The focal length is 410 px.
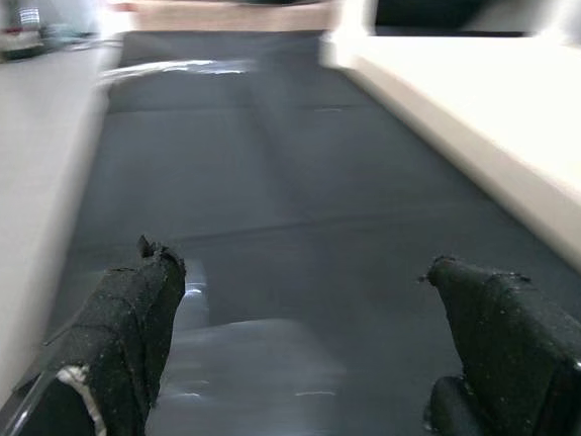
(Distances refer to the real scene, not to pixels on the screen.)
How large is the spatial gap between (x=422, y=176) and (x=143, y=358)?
308 mm

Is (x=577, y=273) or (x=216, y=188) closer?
(x=577, y=273)

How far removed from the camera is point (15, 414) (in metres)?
0.053

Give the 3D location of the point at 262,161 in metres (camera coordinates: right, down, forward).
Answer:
(-0.024, -0.048, 0.353)

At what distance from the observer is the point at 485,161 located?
34.6cm

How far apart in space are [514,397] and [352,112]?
0.407 metres

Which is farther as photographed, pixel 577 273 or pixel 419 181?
pixel 419 181

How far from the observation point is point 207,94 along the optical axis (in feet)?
1.553

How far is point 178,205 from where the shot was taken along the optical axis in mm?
293

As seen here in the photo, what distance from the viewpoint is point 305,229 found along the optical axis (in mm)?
279

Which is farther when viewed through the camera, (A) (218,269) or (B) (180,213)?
(B) (180,213)

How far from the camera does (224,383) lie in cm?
18.4

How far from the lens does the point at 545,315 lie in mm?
70

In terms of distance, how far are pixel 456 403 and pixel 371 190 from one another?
24.8cm

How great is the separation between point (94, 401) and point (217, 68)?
1.790 ft

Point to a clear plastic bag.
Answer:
(253,366)

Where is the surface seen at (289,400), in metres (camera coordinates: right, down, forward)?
(0.000, 0.079, 0.180)

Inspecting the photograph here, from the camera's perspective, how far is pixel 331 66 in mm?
591
